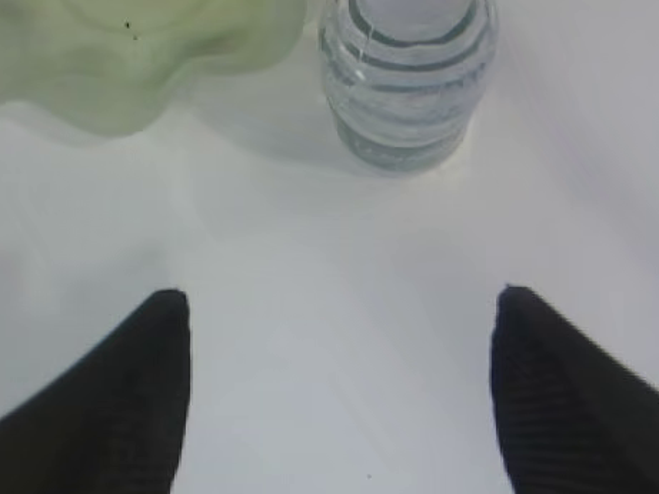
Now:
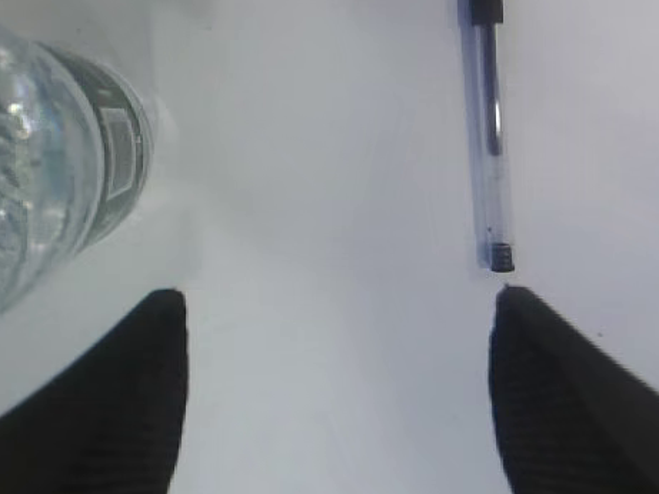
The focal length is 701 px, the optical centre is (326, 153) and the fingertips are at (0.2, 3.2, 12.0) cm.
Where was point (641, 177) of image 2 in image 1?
out of view
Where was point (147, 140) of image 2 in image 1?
[459, 134]
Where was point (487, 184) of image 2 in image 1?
out of view
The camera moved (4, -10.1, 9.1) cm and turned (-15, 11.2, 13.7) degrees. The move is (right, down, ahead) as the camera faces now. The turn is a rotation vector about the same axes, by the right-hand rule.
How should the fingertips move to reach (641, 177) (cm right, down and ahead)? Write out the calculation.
Match in image 1: out of view, so can't triangulate
Depth ~ 24.8 cm
Right of the camera ~ 11.0 cm
Down from the camera ~ 0.8 cm
Offset = (right, down, depth) - fingertips = (11.0, 0.8, 24.8) - (0.2, 3.2, 12.0) = (10.8, -2.4, 12.8) cm
Is that point where the fingertips would close? no
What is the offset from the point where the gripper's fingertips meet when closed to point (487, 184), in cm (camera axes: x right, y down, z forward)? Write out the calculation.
Match in image 1: out of view, so can't triangulate
Depth ~ 24.1 cm
Right of the camera = (x - centre x) * depth / focal length = (487 - 326) * 24.1 / 701 = 5.5 cm
Down from the camera = (y - centre y) * depth / focal length = (184 - 153) * 24.1 / 701 = 1.1 cm
Offset = (right, down, depth) - fingertips = (5.5, 1.1, 24.1) - (0.2, 3.2, 12.0) = (5.3, -2.1, 12.1) cm
Is that point where the fingertips would close? no
